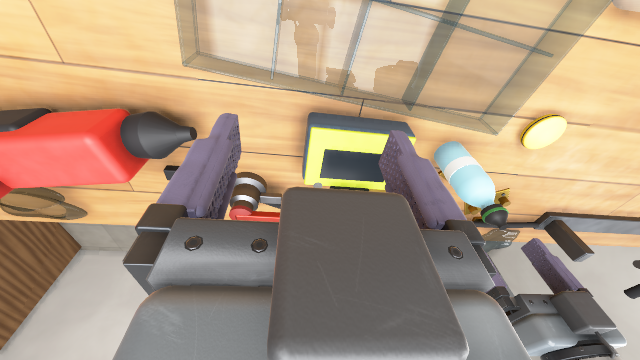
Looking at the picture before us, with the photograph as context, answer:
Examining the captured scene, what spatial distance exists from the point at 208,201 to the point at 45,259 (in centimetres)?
244.9

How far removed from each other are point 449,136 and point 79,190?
76.6cm

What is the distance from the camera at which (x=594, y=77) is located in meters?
0.39

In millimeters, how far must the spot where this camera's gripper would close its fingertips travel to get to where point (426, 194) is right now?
77

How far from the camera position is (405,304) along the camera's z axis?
3.9 centimetres

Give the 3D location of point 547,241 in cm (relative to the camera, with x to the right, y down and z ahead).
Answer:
(70.0, 18.9, 72.9)

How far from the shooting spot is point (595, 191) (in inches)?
22.83

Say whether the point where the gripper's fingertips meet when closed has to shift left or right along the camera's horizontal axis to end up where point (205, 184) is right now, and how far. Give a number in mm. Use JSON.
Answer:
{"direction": "left", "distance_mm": 43}

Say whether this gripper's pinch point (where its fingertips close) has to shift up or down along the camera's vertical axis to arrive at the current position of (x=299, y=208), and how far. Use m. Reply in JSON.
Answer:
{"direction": "down", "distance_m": 0.032}

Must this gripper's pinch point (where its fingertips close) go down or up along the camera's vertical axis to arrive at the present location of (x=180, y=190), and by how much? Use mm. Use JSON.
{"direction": "down", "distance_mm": 30}

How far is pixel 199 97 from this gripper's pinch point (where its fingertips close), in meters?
0.31

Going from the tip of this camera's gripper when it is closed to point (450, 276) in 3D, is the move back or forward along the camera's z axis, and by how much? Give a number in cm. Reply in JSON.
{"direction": "back", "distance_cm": 8.7}

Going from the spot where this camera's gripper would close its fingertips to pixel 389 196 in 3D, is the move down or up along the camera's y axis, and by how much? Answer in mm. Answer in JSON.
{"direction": "down", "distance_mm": 30}

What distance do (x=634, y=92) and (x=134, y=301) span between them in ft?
8.26

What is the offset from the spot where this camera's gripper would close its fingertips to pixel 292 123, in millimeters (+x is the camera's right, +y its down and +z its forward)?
(-45, -74, 263)

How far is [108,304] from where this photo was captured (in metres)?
1.68

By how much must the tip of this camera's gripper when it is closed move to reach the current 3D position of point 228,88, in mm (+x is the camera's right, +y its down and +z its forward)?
(-140, -118, 216)

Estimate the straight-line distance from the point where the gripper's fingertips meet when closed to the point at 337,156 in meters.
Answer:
0.24

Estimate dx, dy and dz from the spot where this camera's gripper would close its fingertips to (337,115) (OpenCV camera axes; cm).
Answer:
(3.3, -8.4, 24.6)

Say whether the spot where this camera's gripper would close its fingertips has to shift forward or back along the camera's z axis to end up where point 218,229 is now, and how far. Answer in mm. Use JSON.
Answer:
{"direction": "back", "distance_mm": 86}
